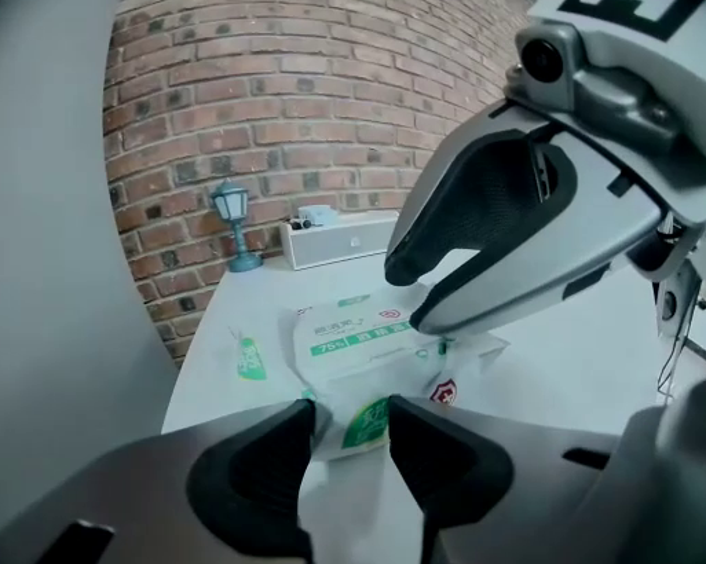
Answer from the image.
1. Is it the surface at (343, 157) or the surface at (218, 341) that's closer to the camera?
A. the surface at (218, 341)
B. the surface at (343, 157)
A.
2. how far behind the surface at (443, 286), depth-wise, is the surface at (271, 396)?
A. 3.6 cm
B. 2.5 cm
A.
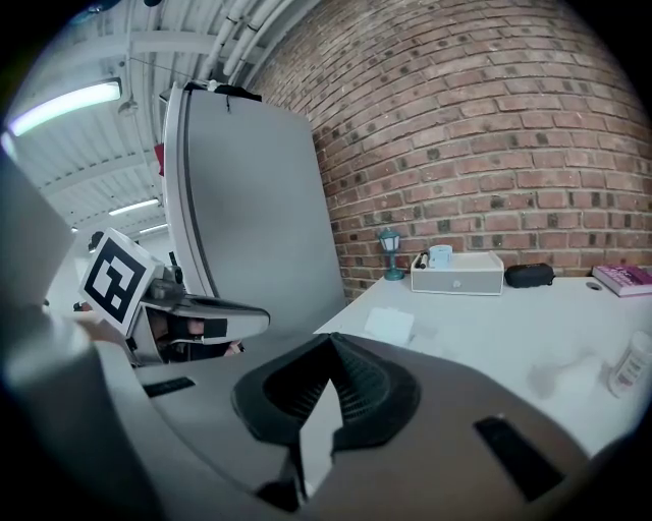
3. Is it the surface at (211, 280) or the surface at (263, 123) that's closer to the camera?
A. the surface at (263, 123)
B. the surface at (211, 280)
B.
4. how far behind the surface at (219, 325), depth-wise, is the surface at (282, 270)?
A. 19.5 cm
B. 36.6 cm
B.
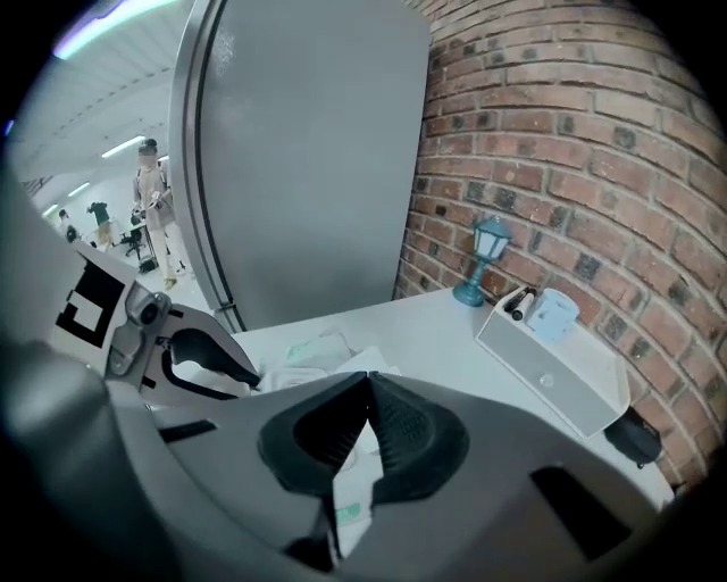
5. Is it the surface at (328, 161) or the surface at (312, 285) that's closer to the camera?
A. the surface at (328, 161)
B. the surface at (312, 285)
A.
